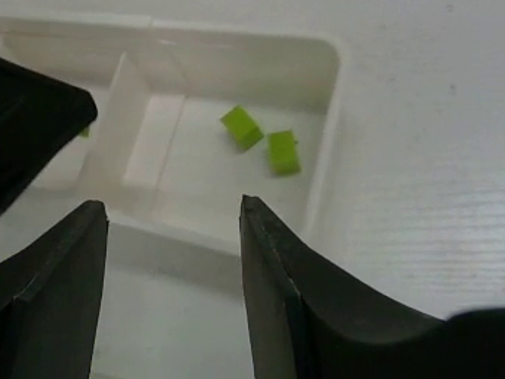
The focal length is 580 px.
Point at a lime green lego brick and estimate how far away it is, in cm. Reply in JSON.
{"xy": [282, 143], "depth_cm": 27.7}
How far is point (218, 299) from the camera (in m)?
0.279
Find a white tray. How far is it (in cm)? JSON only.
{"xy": [158, 158], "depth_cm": 31.6}
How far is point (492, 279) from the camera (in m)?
0.240
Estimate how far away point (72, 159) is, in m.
0.336
